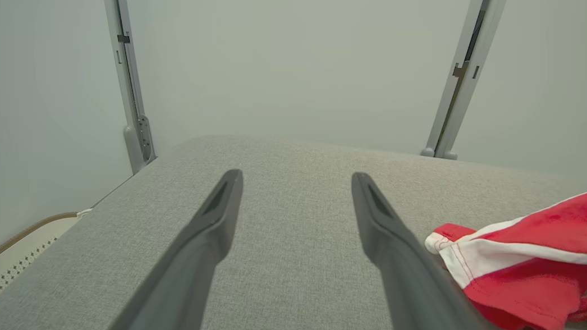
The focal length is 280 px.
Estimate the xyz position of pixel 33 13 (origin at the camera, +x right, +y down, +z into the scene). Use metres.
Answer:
(-0.515, -0.302, 0.506)

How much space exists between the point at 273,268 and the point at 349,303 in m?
0.08

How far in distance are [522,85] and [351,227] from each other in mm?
790

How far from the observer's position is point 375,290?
0.823ft

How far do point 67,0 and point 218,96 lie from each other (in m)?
0.44

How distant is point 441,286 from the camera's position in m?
0.06

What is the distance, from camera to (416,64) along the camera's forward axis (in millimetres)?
785

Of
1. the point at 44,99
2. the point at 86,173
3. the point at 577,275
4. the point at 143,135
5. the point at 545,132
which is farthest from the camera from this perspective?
the point at 143,135

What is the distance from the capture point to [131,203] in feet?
1.14

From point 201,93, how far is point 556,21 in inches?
39.95

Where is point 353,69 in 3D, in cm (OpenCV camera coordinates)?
(17.7, -28.2, 81.3)

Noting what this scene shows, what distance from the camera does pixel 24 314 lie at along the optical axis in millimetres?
217

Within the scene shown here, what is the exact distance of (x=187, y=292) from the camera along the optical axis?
0.06 meters

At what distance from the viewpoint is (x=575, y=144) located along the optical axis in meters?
0.81

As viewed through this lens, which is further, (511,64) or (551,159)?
(551,159)

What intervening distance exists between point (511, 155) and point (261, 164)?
84.9 centimetres

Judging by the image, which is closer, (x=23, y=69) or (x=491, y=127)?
(x=23, y=69)

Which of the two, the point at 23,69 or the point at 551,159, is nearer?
the point at 23,69

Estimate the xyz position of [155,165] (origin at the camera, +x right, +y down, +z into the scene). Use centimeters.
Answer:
(-23.0, 0.1, 45.0)

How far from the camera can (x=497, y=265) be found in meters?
0.23

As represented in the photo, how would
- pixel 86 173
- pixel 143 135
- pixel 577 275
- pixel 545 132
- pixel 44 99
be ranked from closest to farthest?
pixel 577 275 < pixel 44 99 < pixel 86 173 < pixel 545 132 < pixel 143 135

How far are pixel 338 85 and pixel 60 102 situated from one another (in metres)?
0.71

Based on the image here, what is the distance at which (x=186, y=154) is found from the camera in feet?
1.58
